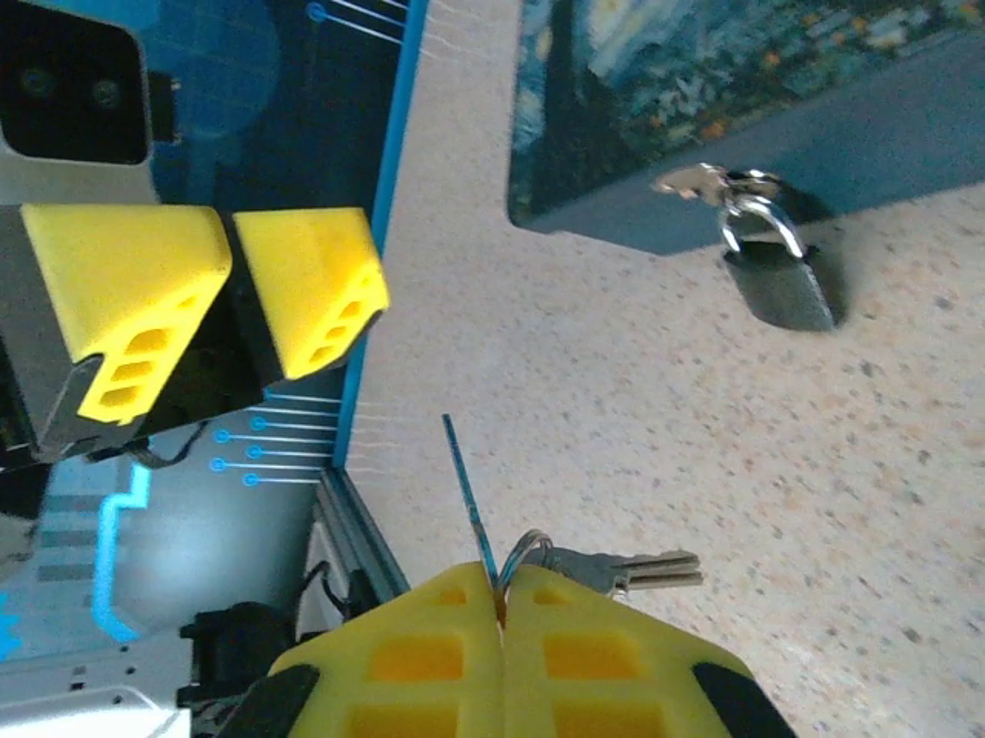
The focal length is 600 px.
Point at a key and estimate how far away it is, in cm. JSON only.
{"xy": [610, 575], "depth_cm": 10.7}
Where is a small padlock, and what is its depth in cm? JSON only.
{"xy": [788, 283], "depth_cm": 17.9}
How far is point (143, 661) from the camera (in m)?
0.414
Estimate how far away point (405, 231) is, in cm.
57.6
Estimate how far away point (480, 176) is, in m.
0.437
